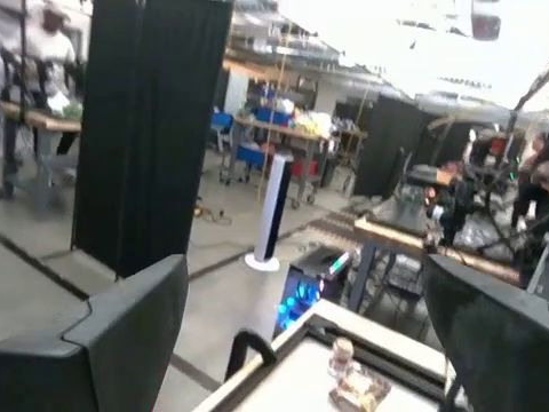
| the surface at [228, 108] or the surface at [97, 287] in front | The surface at [97, 287]. |
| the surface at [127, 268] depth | 238 centimetres. |
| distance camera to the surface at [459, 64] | 448 centimetres. |
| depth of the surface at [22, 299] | 207 centimetres. |
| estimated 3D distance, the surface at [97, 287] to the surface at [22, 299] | 40 centimetres. |
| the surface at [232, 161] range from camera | 532 centimetres. |
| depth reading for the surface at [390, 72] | 492 centimetres. |
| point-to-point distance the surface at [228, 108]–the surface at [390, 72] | 234 centimetres. |
